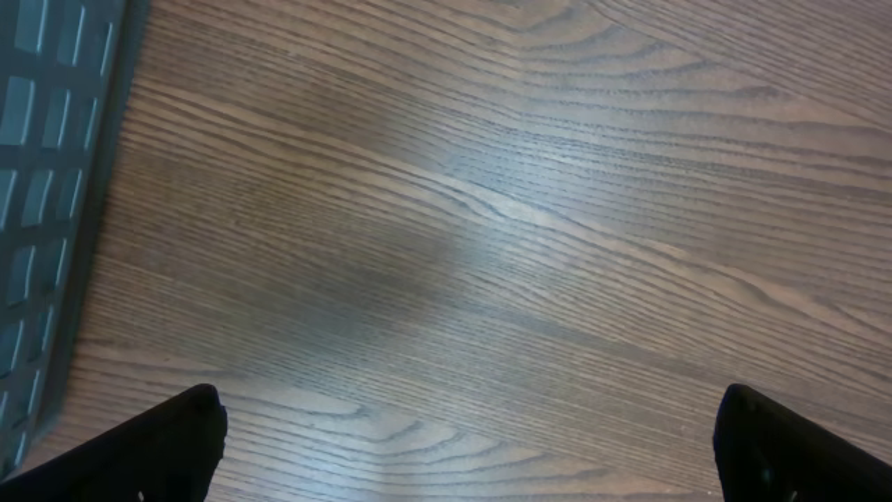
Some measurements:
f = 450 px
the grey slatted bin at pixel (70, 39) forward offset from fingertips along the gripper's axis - 14 cm
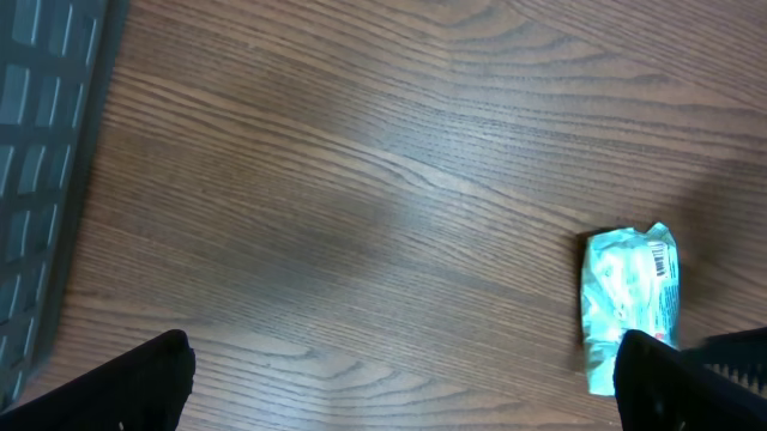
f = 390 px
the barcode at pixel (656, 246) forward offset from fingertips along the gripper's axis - 18 cm
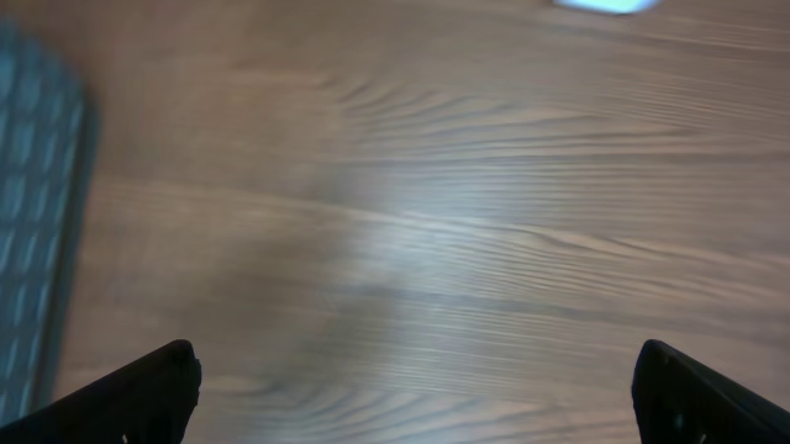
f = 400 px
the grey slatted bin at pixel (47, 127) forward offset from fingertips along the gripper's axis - 21 cm
